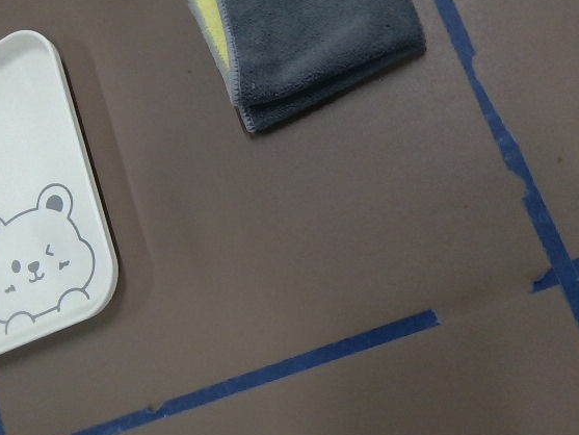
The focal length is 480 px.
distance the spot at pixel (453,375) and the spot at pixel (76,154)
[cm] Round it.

Approx. 29 cm.

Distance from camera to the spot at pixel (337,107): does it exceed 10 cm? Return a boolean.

True

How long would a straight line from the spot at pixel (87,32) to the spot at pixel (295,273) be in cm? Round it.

Approx. 24 cm.

